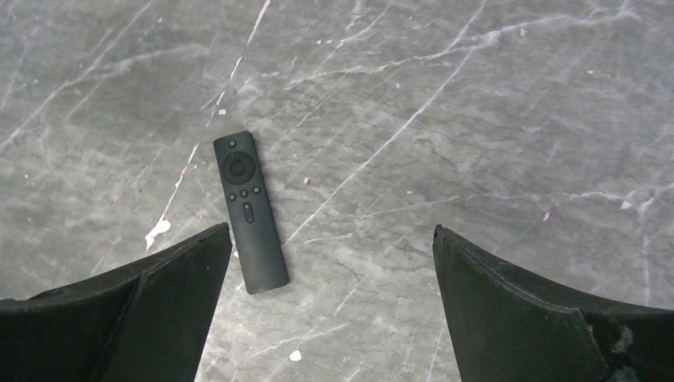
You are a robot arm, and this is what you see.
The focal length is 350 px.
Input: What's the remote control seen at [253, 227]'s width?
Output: 1.5 inches
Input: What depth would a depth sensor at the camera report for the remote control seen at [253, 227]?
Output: 12.5 inches
